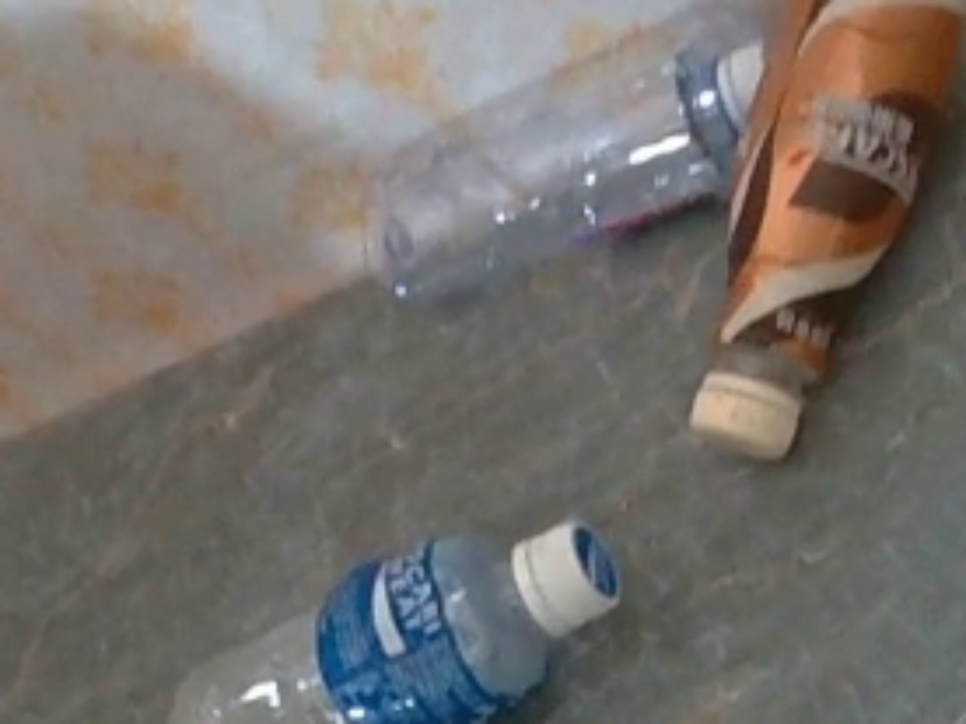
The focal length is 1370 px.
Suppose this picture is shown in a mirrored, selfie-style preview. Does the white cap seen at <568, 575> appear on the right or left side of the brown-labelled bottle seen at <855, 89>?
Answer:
right
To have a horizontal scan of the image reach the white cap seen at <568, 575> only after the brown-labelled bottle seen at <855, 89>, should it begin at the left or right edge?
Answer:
right
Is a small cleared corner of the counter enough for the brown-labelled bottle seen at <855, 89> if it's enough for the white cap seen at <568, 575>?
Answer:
no
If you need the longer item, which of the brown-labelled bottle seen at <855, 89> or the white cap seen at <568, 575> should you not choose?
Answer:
the white cap
